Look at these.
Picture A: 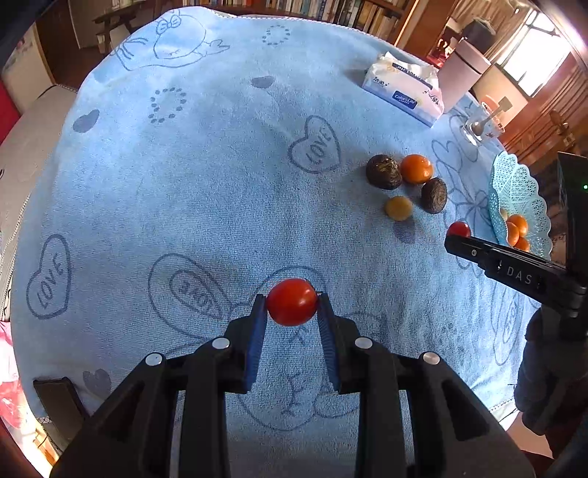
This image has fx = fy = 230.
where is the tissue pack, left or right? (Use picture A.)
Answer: Right
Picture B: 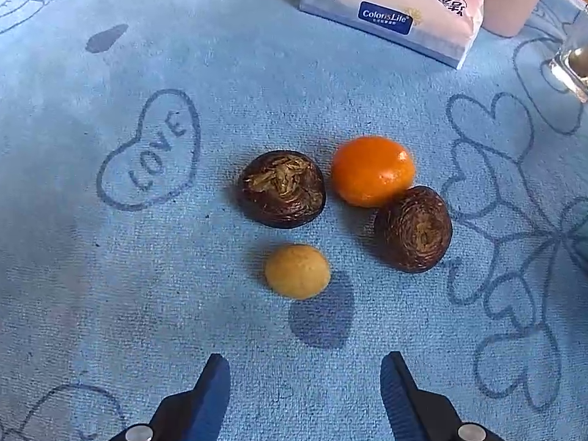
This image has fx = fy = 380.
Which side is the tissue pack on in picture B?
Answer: Right
